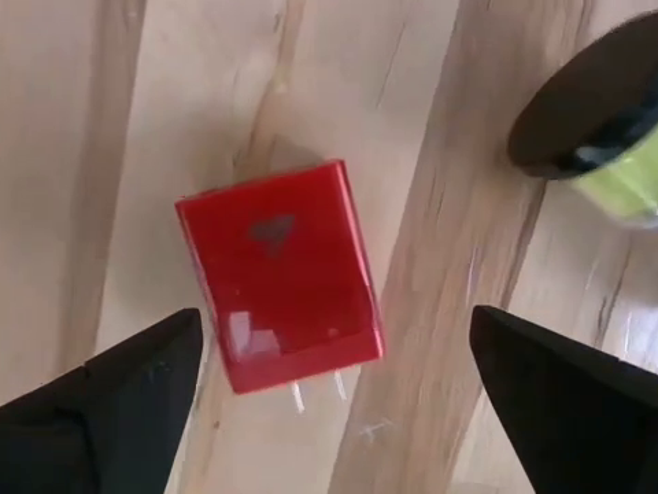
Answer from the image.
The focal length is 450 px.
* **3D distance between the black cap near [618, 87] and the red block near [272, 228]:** 8.7 cm
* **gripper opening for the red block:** 4.1 cm
